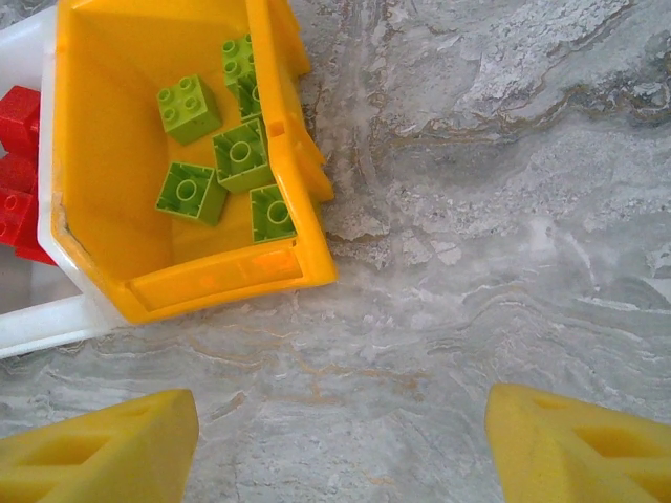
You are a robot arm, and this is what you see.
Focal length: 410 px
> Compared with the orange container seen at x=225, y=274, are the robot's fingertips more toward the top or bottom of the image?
The robot's fingertips are closer to the bottom edge than the orange container seen at x=225, y=274.
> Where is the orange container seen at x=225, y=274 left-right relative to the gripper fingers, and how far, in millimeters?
Estimate: 56 millimeters left.
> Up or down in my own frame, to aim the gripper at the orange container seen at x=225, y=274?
Move down.
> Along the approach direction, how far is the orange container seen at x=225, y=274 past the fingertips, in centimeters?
11.0 centimeters from the fingertips.
